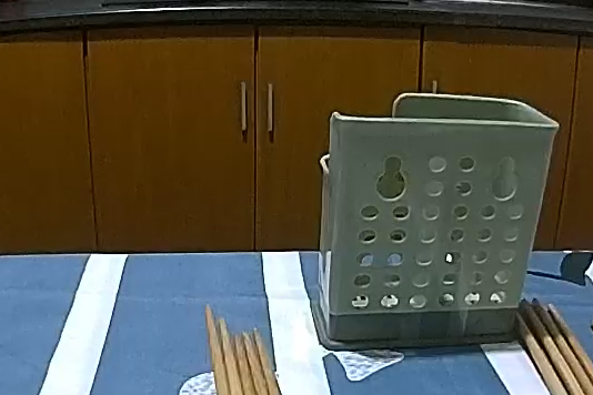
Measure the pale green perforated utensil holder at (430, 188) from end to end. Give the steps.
Real span ≈ 15.7 cm
Edge pixels: (425, 345), (443, 95)
Span in the image = √((443 − 425)² + (345 − 95)²) = 251 px
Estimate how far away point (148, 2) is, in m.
1.531
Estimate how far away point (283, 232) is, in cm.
165.1
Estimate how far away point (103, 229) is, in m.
1.648
